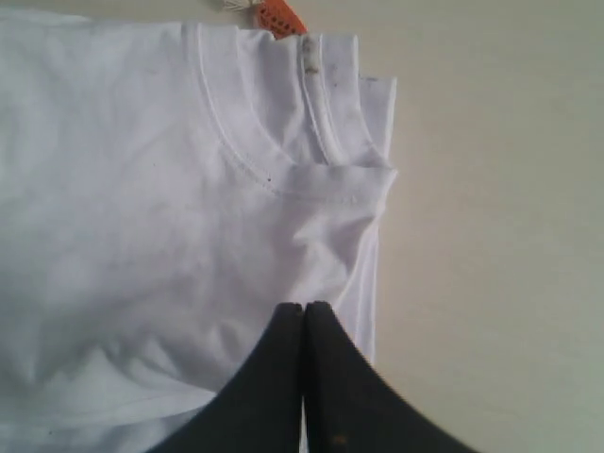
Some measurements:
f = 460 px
**Question:** How far is the point at x=256, y=169 from where the picture was taken (cm)?
**Answer:** 23.1 cm

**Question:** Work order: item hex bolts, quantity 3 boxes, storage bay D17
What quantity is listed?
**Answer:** The quantity listed is 3 boxes.

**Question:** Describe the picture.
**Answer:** A folded white cloth lies on a plain pale surface, with a black gripper at the bottom and part of an orange-red object at the top edge.

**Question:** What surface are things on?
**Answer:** They are on a plain, pale beige surface.

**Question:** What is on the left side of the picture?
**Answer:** It is a white piece of fabric with stitched seams, loosely folded.

